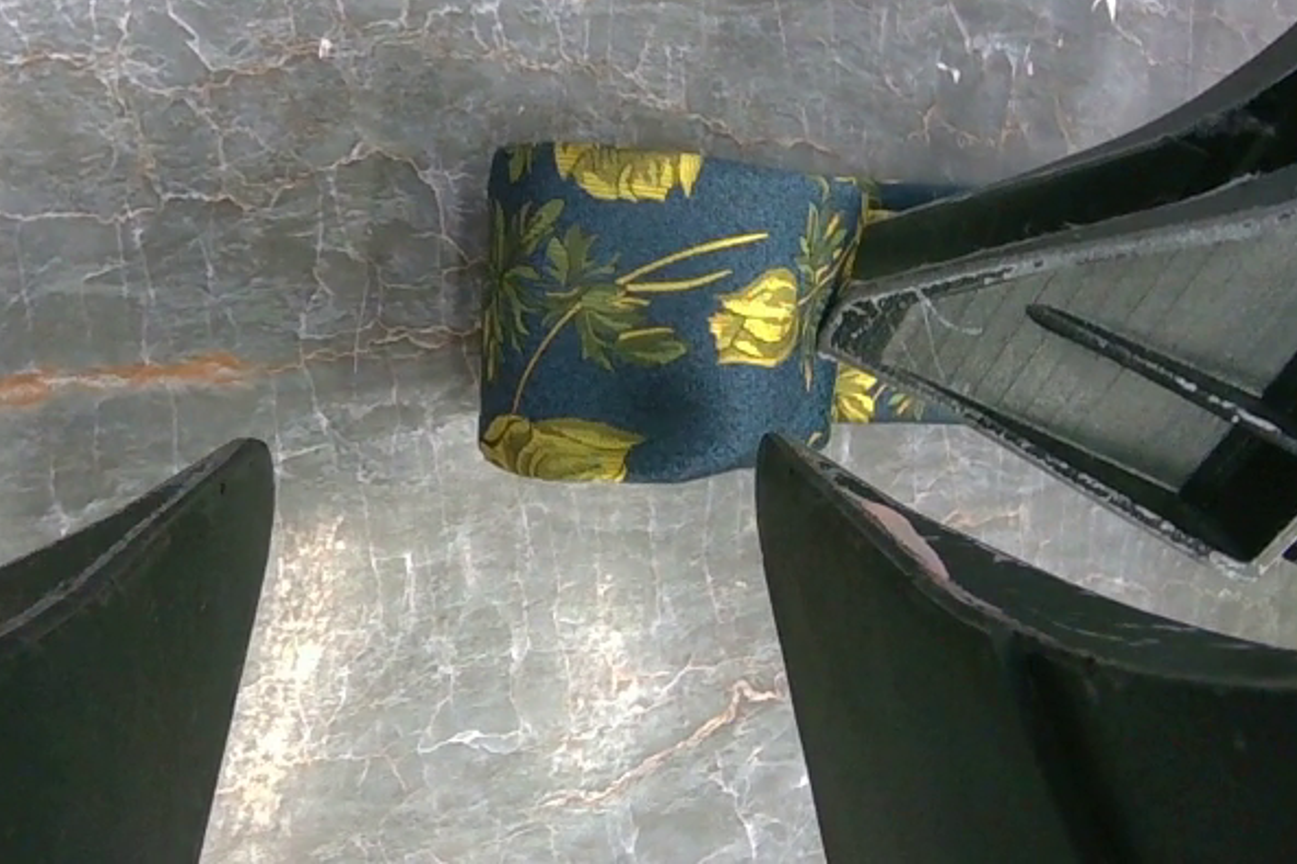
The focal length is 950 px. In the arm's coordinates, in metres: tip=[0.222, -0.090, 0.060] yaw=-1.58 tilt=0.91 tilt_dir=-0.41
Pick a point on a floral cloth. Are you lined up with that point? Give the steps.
Floral cloth: at (672, 257)
Spot straight below the gripper: (398, 416)
Offset right in the image: about 0.030 m
Offset up in the image: about 0.031 m
Image right, in the arm's axes = (cos(yaw), sin(yaw)) = (cos(-1.58), sin(-1.58)) = (-0.009, -1.000)
Image up, in the arm's axes = (-sin(yaw), cos(yaw)) = (1.000, -0.009)
Move = offset right * image right + offset up * image up = 0.030 * (-0.009, -1.000) + 0.031 * (1.000, -0.009) = (0.031, -0.030) m
Goal = tip + move = (0.222, -0.090) + (0.031, -0.030) = (0.253, -0.120) m
Distance to move = sqrt(0.031^2 + (-0.030)^2) = 0.043 m
Lined up (within 0.02 m)? 0.043 >= 0.02, so no
